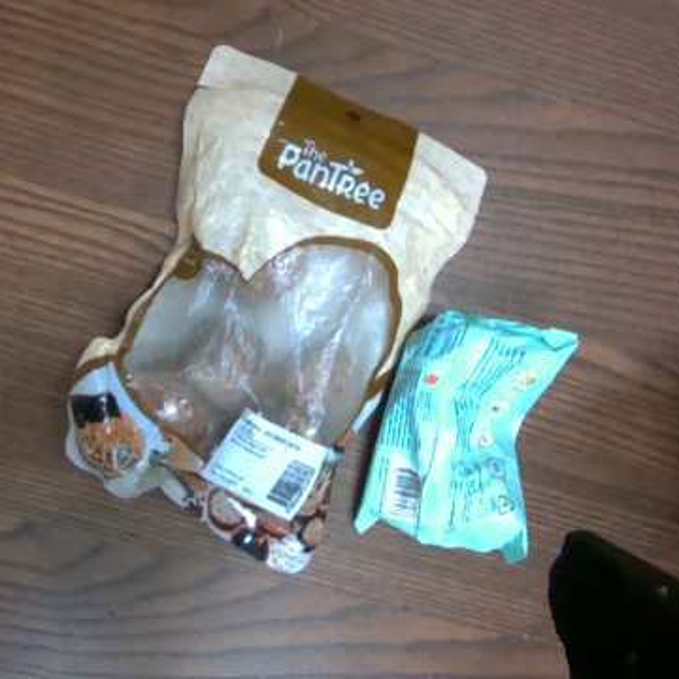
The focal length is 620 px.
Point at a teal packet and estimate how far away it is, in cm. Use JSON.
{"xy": [478, 368], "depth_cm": 28.7}
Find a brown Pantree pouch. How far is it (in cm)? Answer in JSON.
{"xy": [223, 397], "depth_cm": 27.6}
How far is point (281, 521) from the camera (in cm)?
28.8
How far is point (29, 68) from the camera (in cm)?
30.5
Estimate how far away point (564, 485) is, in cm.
32.4
